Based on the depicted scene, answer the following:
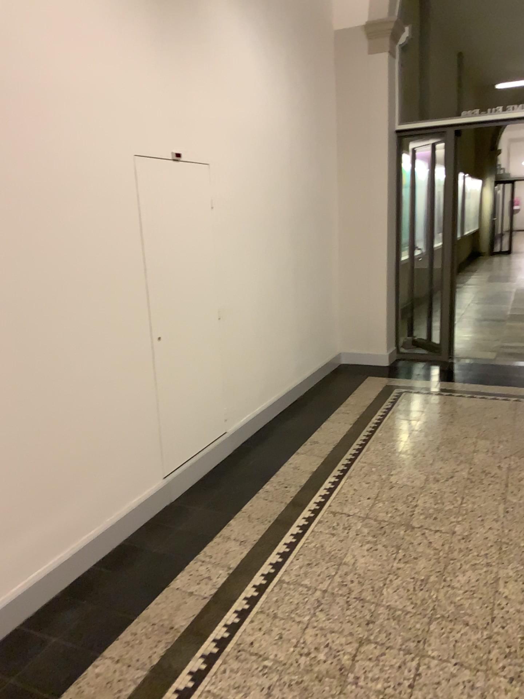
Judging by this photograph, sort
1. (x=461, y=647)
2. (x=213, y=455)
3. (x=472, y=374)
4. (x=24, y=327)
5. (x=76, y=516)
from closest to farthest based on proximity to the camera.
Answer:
(x=461, y=647), (x=24, y=327), (x=76, y=516), (x=213, y=455), (x=472, y=374)

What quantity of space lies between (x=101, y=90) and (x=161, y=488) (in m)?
1.92

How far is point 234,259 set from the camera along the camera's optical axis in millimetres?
3662

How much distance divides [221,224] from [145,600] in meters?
2.12

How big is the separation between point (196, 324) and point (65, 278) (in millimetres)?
1055

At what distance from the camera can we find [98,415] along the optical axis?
2545 mm

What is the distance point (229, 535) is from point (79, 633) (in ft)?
2.64

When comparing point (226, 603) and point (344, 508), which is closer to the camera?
point (226, 603)

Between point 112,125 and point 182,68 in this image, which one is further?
point 182,68

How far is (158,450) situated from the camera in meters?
3.00

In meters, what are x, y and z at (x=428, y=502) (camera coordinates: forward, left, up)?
(2.90, -0.84, -0.80)

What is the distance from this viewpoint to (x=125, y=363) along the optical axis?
271 centimetres

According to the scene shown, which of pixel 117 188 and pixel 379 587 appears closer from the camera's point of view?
pixel 379 587

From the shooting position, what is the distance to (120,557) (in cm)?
255

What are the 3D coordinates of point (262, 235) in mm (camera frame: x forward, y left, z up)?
(4008, -8, 741)

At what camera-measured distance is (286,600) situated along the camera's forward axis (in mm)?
2211

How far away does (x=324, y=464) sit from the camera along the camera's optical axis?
3404mm

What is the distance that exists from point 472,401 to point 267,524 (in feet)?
7.50

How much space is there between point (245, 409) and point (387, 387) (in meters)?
1.47

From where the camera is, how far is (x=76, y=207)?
7.72 ft

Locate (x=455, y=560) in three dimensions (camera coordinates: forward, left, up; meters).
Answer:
(2.41, -0.81, -0.91)

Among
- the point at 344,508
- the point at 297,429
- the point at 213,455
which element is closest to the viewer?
the point at 344,508

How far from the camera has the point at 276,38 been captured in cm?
403
